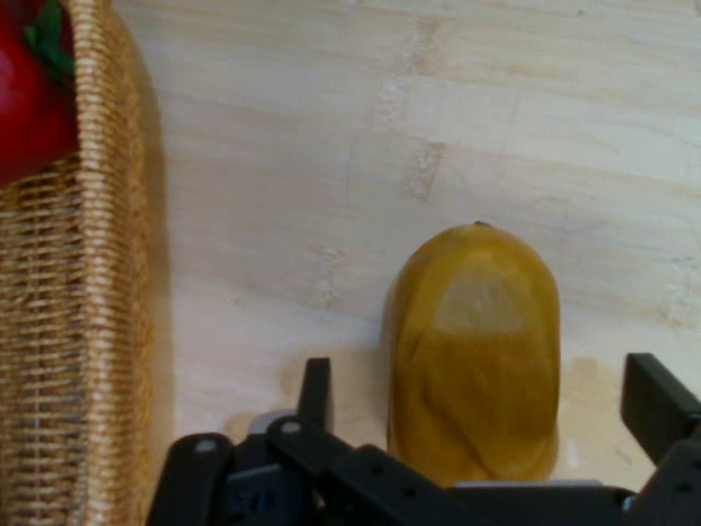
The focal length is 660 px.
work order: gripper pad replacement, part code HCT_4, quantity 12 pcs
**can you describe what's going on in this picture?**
a black gripper is reaching toward a yellow-brown, oblong object that looks like a mango. to the left there's part of a woven basket with something shiny and red with a green stem in it.

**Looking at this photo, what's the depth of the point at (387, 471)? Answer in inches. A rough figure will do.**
4 inches

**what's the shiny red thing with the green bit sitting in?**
a woven basket

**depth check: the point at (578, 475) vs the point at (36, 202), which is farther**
the point at (36, 202)

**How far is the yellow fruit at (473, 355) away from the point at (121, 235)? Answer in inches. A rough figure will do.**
4 inches

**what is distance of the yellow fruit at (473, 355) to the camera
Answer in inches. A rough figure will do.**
7 inches

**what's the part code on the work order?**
HCT_4

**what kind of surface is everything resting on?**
it's all on a light-colored wooden surface.

